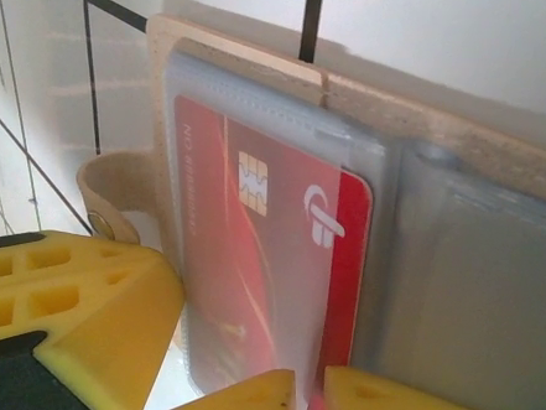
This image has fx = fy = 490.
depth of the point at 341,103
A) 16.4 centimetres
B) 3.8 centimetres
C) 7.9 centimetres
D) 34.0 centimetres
C
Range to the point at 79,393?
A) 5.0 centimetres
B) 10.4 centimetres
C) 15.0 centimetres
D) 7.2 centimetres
B
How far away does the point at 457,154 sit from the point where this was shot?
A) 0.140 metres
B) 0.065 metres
B
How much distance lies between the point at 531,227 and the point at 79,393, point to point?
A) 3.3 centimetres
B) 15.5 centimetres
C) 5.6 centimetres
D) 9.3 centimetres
D
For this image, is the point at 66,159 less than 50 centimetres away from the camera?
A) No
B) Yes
B
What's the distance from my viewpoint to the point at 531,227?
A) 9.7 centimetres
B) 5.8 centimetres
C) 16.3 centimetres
B
